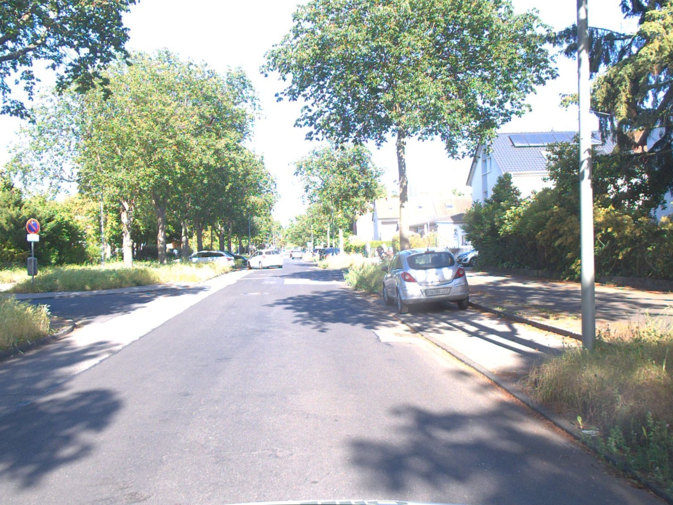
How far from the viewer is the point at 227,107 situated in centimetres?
4240

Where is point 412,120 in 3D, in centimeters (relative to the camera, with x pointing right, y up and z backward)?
(216, 361, -1953)

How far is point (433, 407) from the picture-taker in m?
6.75

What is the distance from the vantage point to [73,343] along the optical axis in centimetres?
1225

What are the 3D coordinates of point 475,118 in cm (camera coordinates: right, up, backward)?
(443, 409, -2178)

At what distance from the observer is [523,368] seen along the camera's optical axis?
8.71m

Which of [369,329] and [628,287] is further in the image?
[628,287]

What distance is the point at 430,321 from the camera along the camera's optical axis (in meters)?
14.6

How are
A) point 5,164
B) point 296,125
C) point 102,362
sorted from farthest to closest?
point 5,164 → point 296,125 → point 102,362

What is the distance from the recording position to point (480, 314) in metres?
15.0

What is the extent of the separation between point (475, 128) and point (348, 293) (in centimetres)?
678

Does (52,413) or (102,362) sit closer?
(52,413)

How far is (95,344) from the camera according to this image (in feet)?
38.9

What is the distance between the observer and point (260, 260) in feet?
176

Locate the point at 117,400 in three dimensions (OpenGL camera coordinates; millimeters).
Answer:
(-2283, -1474, -7037)

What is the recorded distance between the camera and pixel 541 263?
26221 millimetres

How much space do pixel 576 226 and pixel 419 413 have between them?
16206 millimetres

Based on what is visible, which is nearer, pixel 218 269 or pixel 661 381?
pixel 661 381

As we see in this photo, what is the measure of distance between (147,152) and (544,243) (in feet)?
60.4

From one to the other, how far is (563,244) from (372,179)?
3024 centimetres

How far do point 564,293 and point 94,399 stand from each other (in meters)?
13.3

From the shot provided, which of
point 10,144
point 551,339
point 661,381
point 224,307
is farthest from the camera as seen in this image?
point 10,144

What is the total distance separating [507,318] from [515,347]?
375cm
